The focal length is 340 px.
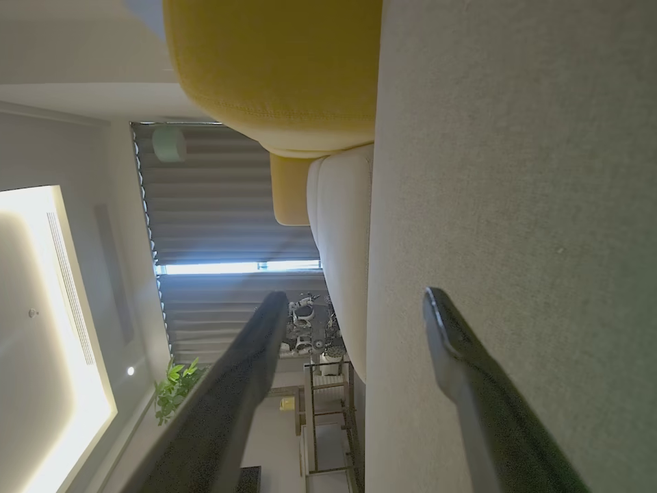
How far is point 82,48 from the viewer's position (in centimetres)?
172.8

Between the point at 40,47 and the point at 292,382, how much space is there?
11.870 feet

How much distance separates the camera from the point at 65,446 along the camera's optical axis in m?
2.907

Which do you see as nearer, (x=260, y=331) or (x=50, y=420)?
(x=260, y=331)

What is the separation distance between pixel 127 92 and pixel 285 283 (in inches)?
99.45

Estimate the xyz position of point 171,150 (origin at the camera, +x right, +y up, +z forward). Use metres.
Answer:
(-1.425, 0.864, 3.227)

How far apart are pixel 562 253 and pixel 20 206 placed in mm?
3524

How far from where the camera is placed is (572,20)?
11.5 cm

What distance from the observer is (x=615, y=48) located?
9.9cm

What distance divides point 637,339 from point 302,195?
9.871 feet

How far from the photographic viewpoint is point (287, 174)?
9.683ft

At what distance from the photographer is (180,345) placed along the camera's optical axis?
423.1 centimetres

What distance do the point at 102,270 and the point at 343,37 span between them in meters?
3.830

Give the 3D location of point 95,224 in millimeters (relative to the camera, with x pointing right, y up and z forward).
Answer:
(-2307, 215, 3482)

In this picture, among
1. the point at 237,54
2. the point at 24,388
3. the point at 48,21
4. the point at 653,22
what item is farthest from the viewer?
the point at 24,388

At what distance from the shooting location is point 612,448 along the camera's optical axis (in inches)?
4.01

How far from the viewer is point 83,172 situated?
3.340 meters

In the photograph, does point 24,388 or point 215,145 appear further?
point 215,145

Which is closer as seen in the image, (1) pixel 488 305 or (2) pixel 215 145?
(1) pixel 488 305

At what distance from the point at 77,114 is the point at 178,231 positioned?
4.533 feet

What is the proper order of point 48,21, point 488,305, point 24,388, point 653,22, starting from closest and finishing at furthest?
point 653,22, point 488,305, point 48,21, point 24,388

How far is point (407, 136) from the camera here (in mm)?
274

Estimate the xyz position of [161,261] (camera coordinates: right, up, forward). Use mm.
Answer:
(-1920, -184, 4009)
